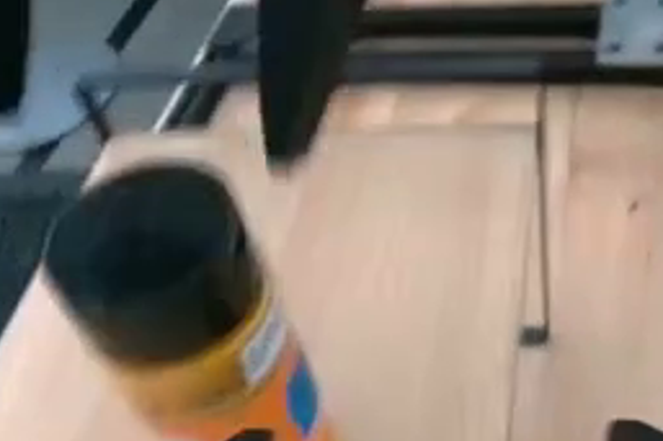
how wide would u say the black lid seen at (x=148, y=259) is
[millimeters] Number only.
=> 38
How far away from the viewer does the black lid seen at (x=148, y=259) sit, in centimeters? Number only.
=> 17.3
